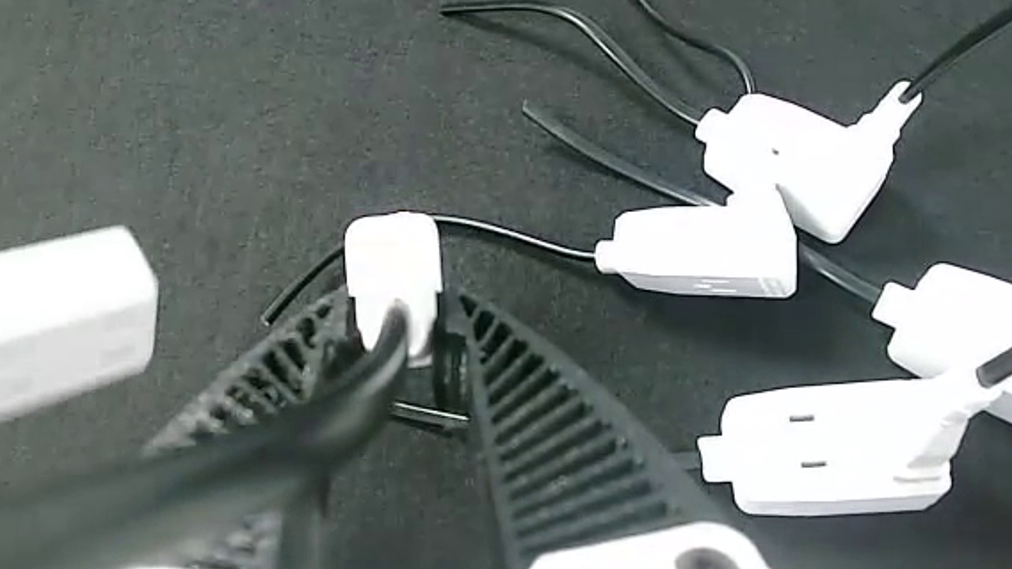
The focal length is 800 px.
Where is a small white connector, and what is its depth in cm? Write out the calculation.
Pixel: (851, 448)
Opposite edges: (703, 465), (962, 437)
Size in the image = √((962 - 703)² + (465 - 437)²) = 261 px
Real size ≈ 6.2 cm
Depth = focal length · real size / size in the image = 800 · 6.2 / 261 = 19.0 cm
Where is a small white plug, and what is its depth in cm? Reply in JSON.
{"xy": [961, 315], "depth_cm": 20.6}
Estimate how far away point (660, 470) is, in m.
0.093
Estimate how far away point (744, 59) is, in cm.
28.9
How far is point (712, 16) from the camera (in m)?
0.303
